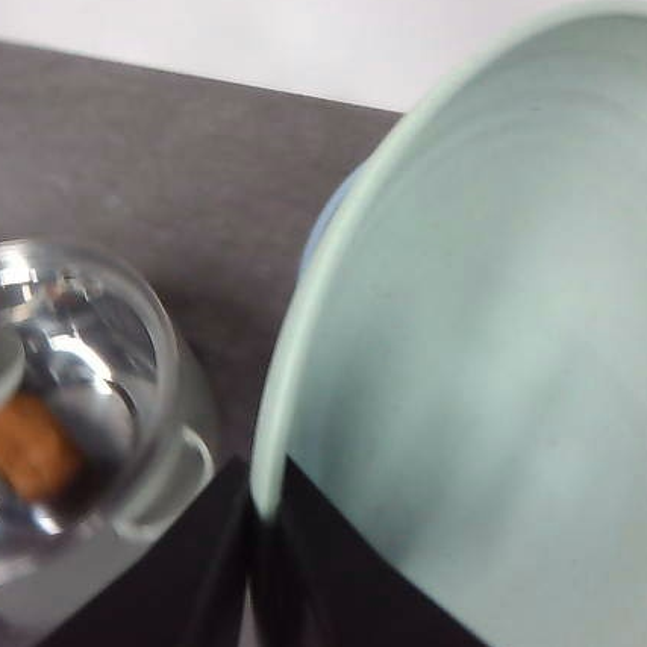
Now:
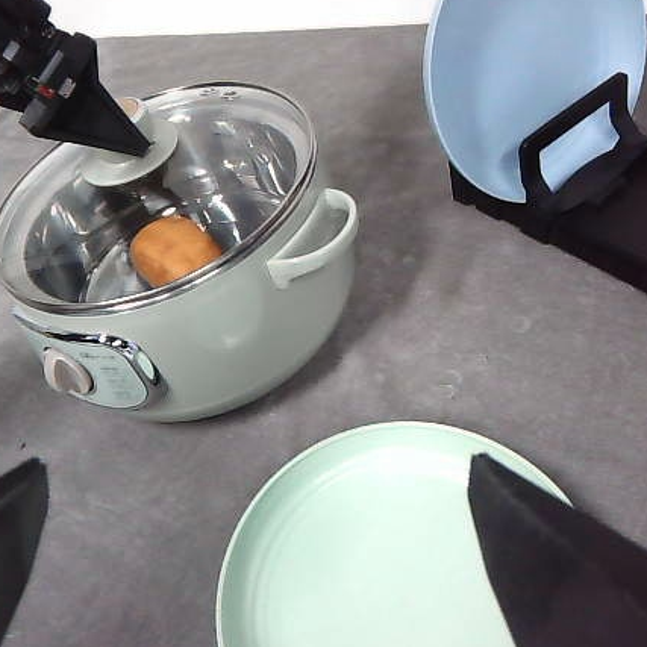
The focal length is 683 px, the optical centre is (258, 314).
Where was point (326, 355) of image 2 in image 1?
hidden
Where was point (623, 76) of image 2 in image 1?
hidden
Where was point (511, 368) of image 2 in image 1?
hidden
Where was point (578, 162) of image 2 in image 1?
hidden
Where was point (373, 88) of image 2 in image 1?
[263, 184]
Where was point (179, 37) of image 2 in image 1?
[60, 54]
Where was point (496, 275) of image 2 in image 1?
hidden
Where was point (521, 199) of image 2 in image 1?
hidden
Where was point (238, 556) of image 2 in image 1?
out of view
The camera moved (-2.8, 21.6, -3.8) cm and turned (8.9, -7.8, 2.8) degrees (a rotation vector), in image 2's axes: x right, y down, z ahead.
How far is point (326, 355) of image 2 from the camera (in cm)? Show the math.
Same point in image 1: hidden, so can't triangulate
Depth by eye ~ 50.6 cm
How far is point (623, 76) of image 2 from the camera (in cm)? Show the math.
Same point in image 1: hidden, so can't triangulate
Depth by eye ~ 50.3 cm
